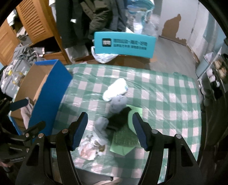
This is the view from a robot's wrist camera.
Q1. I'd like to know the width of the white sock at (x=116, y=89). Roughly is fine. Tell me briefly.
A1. The white sock at (x=116, y=89): about 4 cm.

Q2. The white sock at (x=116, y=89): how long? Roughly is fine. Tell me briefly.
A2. Best guess, 9 cm.

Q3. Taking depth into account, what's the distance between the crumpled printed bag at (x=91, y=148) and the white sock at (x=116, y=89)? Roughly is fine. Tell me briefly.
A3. Somewhere around 20 cm.

